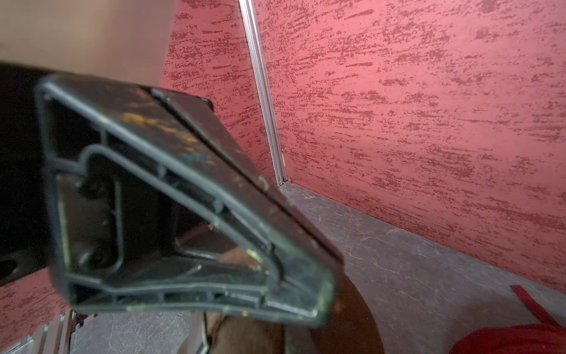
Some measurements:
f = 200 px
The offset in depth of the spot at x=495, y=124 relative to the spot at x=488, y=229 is -6.8 centimeters.
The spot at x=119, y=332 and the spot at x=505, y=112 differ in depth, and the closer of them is the spot at x=505, y=112.
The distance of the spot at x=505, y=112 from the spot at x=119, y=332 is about 83.4 centimeters.
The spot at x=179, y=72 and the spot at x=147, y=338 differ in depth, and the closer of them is the spot at x=147, y=338.
